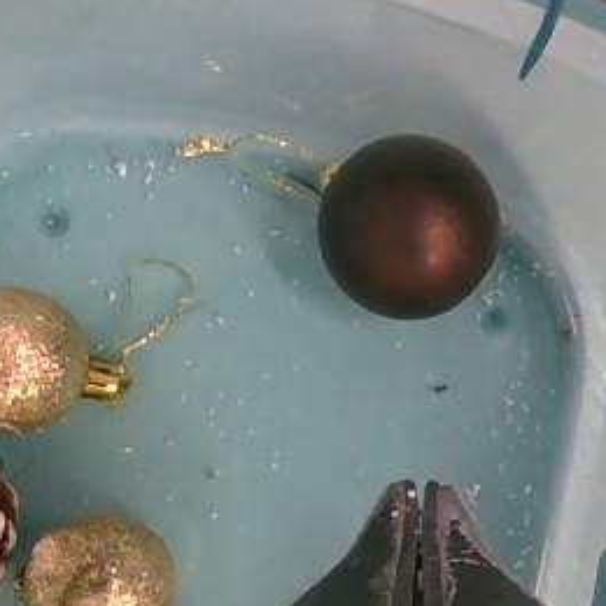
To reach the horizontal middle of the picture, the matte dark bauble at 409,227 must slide left.
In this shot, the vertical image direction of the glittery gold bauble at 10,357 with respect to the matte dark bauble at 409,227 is down.
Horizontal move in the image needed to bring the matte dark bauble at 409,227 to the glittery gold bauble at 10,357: left.
